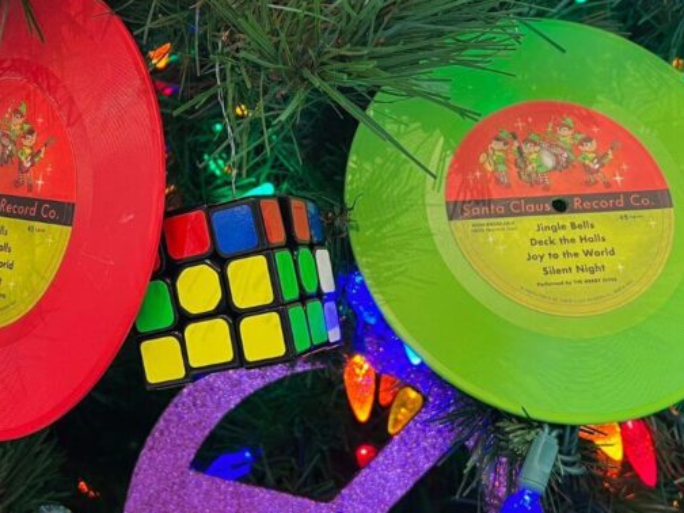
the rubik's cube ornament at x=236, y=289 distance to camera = 47.4 cm
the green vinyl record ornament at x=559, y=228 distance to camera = 51.3 cm
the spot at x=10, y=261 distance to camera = 47.7 cm
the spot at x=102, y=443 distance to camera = 63.2 cm
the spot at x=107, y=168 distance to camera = 46.2 cm
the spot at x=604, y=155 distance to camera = 52.5 cm
